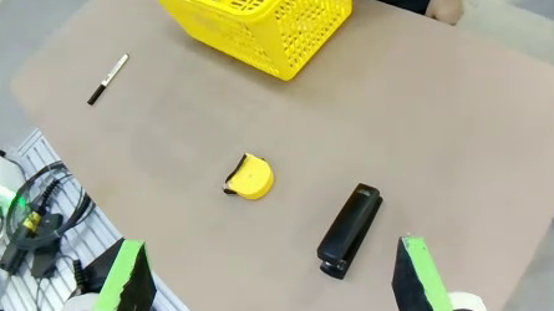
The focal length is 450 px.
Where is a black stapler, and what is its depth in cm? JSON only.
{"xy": [336, 251], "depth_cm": 50.0}
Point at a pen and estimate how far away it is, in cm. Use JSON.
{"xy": [118, 66], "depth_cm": 92.6}
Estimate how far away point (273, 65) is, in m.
0.700
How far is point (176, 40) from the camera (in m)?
0.915
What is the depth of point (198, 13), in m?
0.709
